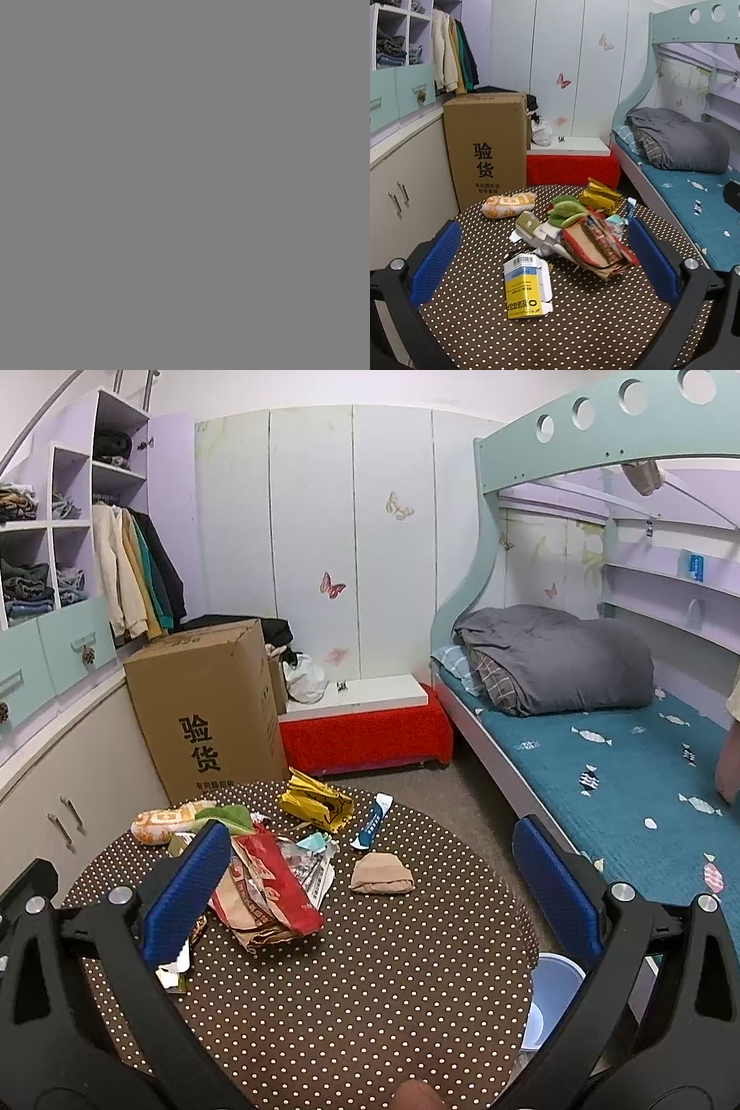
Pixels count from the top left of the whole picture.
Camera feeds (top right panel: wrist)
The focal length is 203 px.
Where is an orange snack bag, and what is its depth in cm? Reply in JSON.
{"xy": [508, 203], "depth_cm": 41.7}
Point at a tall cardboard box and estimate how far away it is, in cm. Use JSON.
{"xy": [486, 144], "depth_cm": 108.2}
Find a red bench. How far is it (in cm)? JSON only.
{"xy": [572, 167], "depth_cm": 157.5}
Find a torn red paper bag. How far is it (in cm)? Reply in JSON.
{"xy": [598, 246], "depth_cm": 28.4}
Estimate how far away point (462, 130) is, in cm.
103.5
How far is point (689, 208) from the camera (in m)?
0.88
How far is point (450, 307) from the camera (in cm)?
23.2
